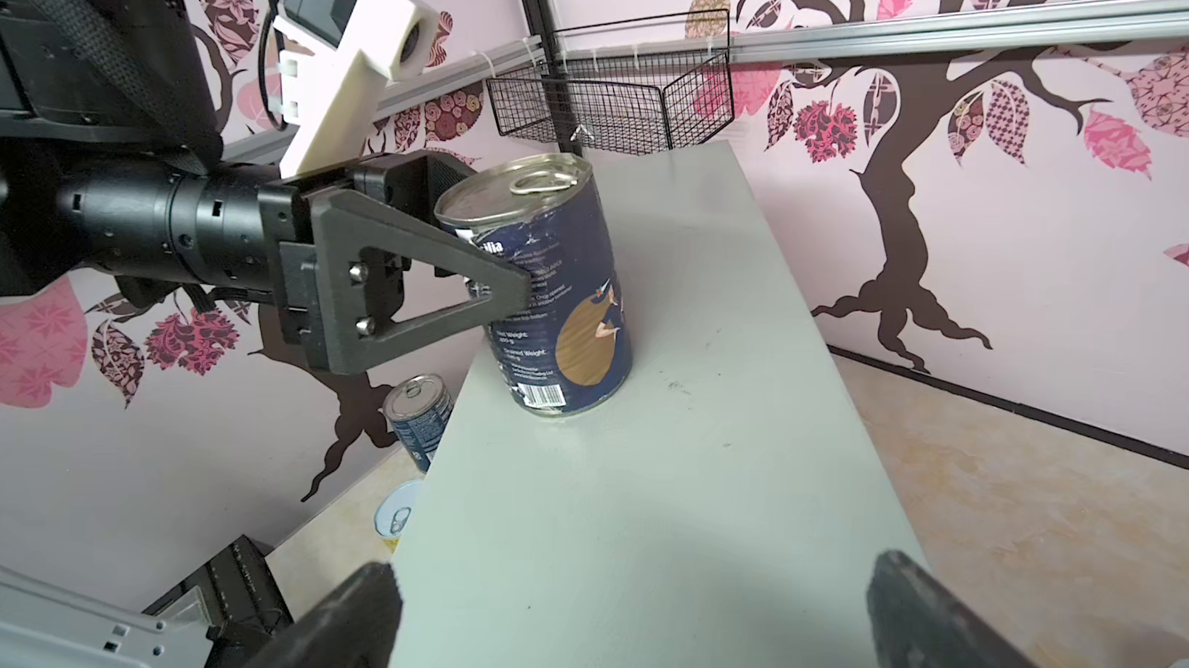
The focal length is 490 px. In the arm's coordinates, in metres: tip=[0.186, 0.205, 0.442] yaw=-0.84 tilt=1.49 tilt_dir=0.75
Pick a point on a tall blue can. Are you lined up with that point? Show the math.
Tall blue can: at (564, 310)
Going straight down, the gripper lands: below the image
Gap right in the image ≈ -0.035 m
Gap up in the image ≈ 0.140 m
Image right, in the arm's axes = (cos(yaw), sin(yaw)) = (cos(-0.84), sin(-0.84)) = (0.667, -0.745)
Image up, in the arm's axes = (-sin(yaw), cos(yaw)) = (0.745, 0.667)
Move = gap right × image right + gap up × image up = -0.035 × (0.667, -0.745) + 0.140 × (0.745, 0.667) = (0.081, 0.119) m
Goal = tip + move = (0.186, 0.205) + (0.081, 0.119) = (0.267, 0.324) m
Length of the move = √(0.081² + 0.119²) = 0.144 m
Lined up (within 0.02 m)? 0.144 ≥ 0.02, so no
